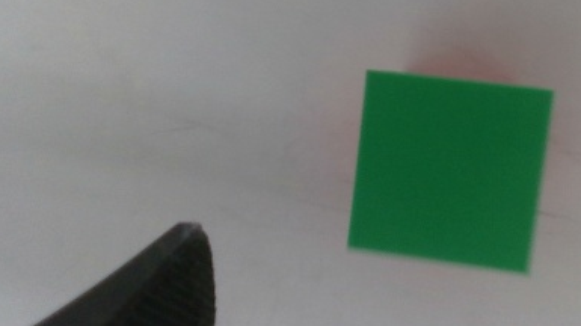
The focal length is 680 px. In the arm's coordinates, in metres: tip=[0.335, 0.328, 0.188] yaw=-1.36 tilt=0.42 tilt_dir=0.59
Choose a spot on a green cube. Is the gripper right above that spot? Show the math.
Green cube: at (451, 172)
Going straight down, the gripper lands at: (445, 219)
Gap right in the picture ≈ 0.002 m
Gap up in the picture ≈ 0.012 m
Picture right, in the arm's axes = (cos(yaw), sin(yaw)) = (cos(-1.36), sin(-1.36)) = (0.209, -0.978)
Picture up, in the arm's axes = (-sin(yaw), cos(yaw)) = (0.978, 0.209)
Move = gap right · picture right + gap up · picture up = 0.002 · (0.209, -0.978) + 0.012 · (0.978, 0.209) = (0.012, 0.001) m
New position = tip + move = (0.335, 0.328) + (0.012, 0.001) = (0.347, 0.329) m
Length of the move = √(0.012² + 0.001²) = 0.012 m
Lined up (within 0.02 m)? 0.012 < 0.02, so yes
